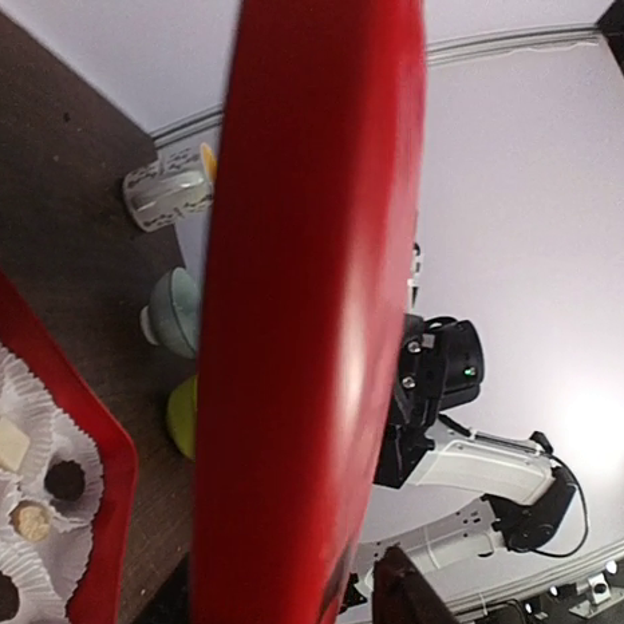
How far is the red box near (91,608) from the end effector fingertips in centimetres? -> About 20.8 cm
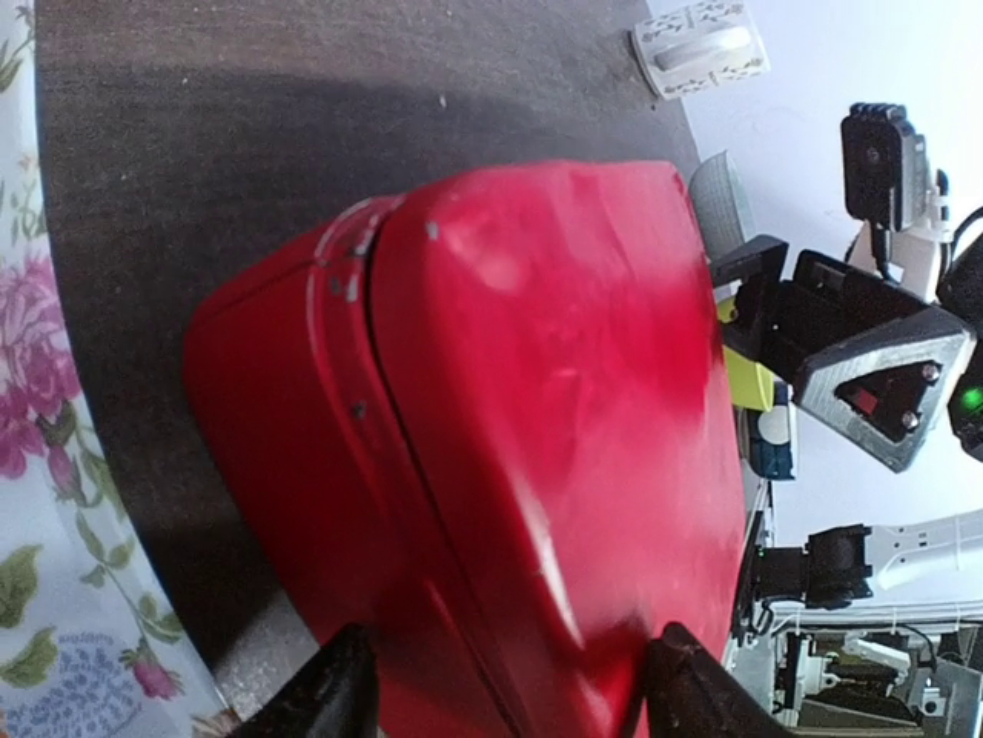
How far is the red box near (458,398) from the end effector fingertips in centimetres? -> About 6.2 cm
